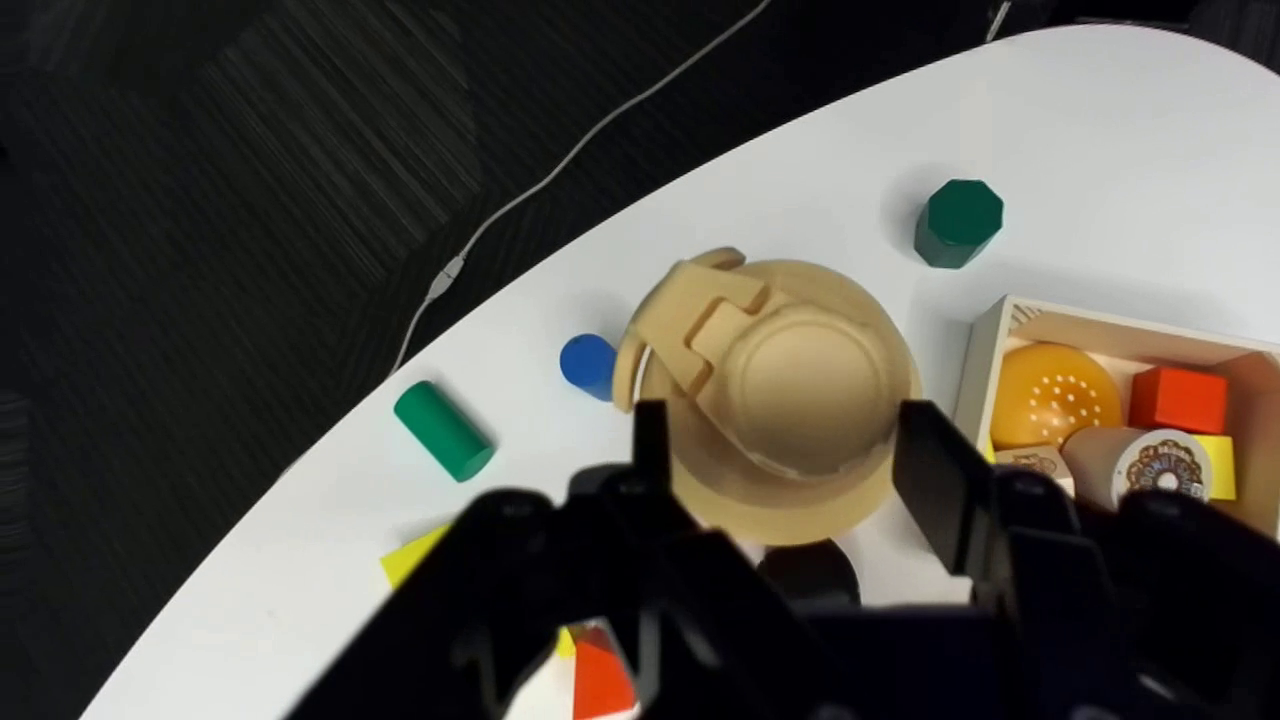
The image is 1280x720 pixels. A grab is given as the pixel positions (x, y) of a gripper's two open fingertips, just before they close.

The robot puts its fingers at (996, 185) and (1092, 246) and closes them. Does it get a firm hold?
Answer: No

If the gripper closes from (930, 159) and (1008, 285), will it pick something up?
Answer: Yes

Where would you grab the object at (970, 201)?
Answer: [[906, 200], [995, 263]]

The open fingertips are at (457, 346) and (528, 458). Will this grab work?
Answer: No

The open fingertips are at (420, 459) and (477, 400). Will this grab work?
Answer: Yes

